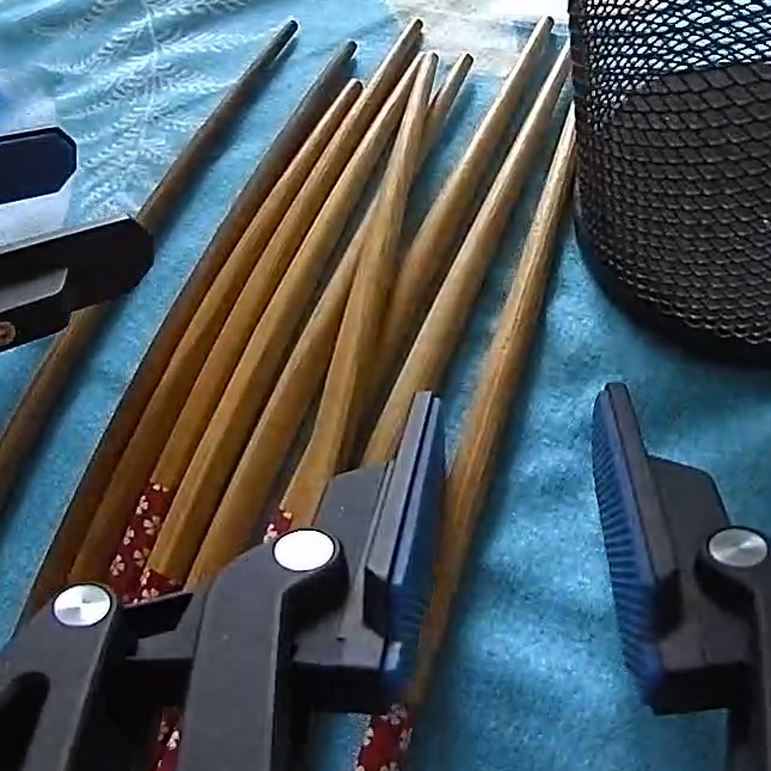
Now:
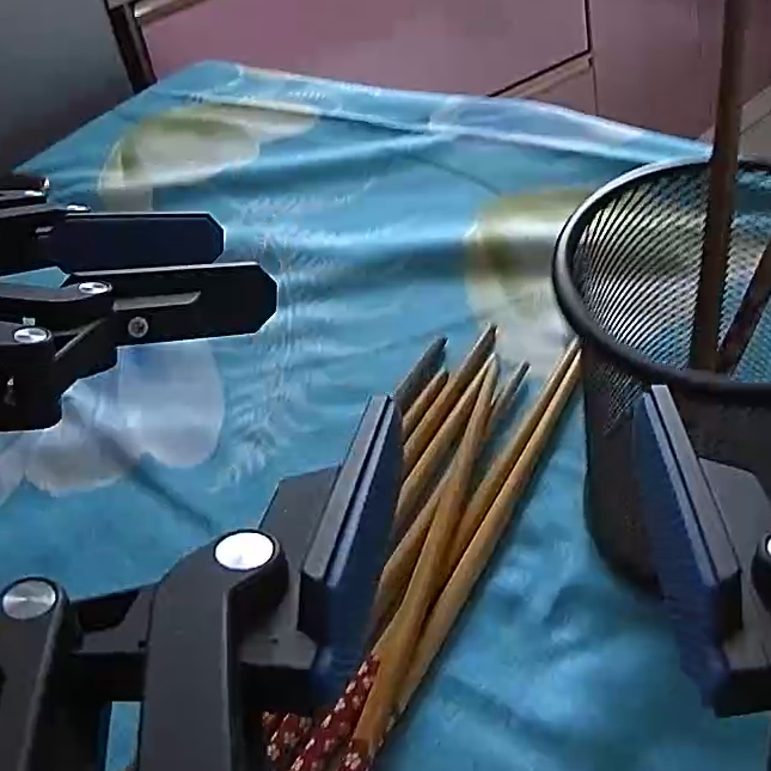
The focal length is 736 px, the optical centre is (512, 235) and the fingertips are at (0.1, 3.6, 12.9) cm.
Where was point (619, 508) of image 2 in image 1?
[635, 256]
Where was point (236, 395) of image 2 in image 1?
[85, 167]
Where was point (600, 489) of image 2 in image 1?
[610, 230]
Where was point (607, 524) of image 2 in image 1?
[621, 269]
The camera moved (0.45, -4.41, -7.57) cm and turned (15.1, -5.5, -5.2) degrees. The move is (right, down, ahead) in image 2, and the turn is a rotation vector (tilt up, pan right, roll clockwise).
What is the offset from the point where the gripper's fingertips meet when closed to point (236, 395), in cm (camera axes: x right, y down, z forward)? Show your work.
Match in image 1: (85, 167)
Lens distortion: too large to triangulate
Depth by eye ~ 28.2 cm
Right of the camera ~ -11.4 cm
Down from the camera ~ 6.6 cm
Offset = (right, down, depth) - fingertips = (-11.4, 6.6, 28.2) - (0.1, 3.6, 12.9) = (-11.5, 3.0, 15.3) cm
Would closing now pinch that exact spot? no
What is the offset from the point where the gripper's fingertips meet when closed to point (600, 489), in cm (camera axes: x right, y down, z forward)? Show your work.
Match in image 1: (610, 230)
Lens distortion: small
Corrected for the turn = (610, 230) rotated by (-15.1, 5.5, 5.2) degrees = (679, 443)
Parallax in x = 679 - 600 = 79 px
Pixels from centre = 679 - 512 = 167 px
Depth = (focal length * move right - pixels from centre * move ahead) / parallax = (736 * 0.45 - 167 * (-7.57)) / 79 = (331.2 - (-1264.19)) / 79 = 1595.39 / 79 = 20.2 cm
Right of the camera ~ 2.5 cm
Down from the camera ~ 7.3 cm
Offset = (right, down, depth) - fingertips = (2.5, 7.3, 20.2) - (0.1, 3.6, 12.9) = (2.4, 3.7, 7.3) cm
Would closing now pinch that exact spot? no
